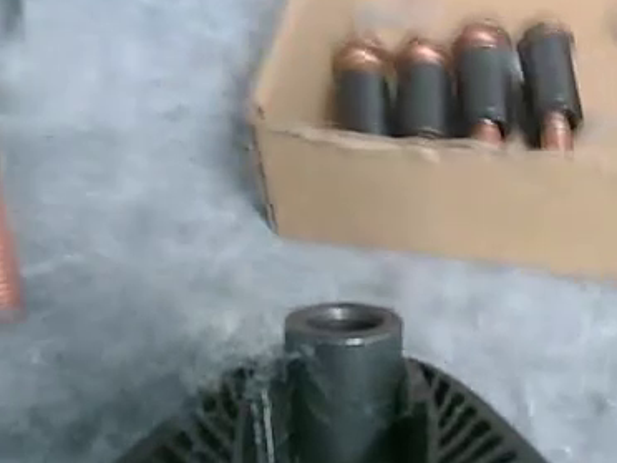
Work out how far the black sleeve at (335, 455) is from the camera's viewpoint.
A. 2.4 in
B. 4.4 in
B.

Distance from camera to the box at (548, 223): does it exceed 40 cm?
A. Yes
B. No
B.

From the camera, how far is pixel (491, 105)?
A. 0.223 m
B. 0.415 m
A.

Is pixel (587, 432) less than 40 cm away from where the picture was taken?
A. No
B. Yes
B.

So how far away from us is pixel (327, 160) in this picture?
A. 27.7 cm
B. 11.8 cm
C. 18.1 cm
C.

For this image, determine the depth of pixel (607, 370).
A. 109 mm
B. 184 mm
B.

